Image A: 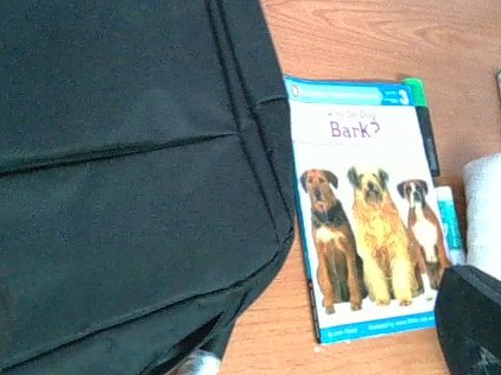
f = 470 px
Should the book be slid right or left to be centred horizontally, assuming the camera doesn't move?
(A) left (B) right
A
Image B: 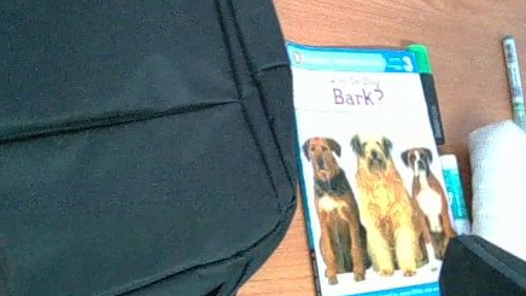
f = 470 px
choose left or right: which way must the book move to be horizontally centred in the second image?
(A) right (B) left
B
